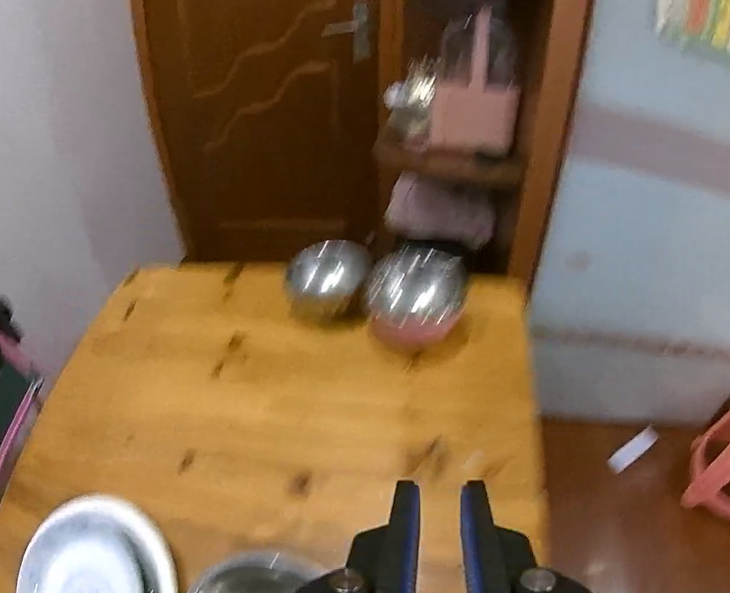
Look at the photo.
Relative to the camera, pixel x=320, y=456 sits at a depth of 43.4 centimetres.
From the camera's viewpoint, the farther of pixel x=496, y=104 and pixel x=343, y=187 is pixel x=343, y=187.
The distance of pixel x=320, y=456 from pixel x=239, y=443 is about 9.3 centimetres.
